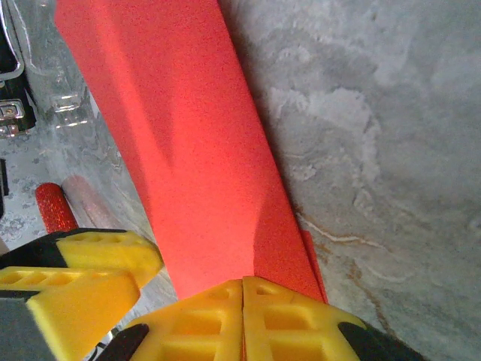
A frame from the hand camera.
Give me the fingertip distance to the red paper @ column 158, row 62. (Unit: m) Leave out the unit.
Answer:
0.078
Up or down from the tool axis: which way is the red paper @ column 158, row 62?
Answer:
up
